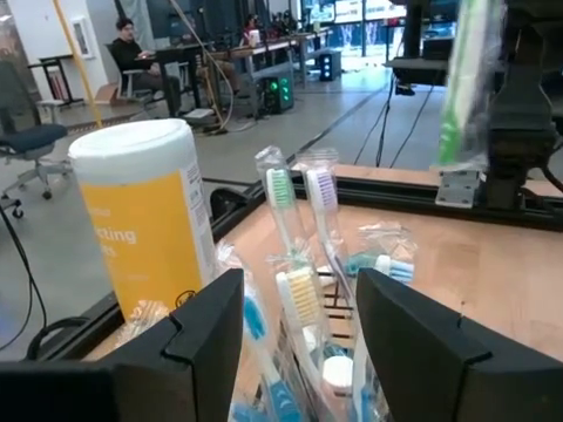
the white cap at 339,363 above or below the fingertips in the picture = below
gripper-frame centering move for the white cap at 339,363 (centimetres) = right by 3.4, down by 10.3
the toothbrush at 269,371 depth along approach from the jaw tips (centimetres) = 4.4
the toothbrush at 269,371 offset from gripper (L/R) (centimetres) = left by 0.8
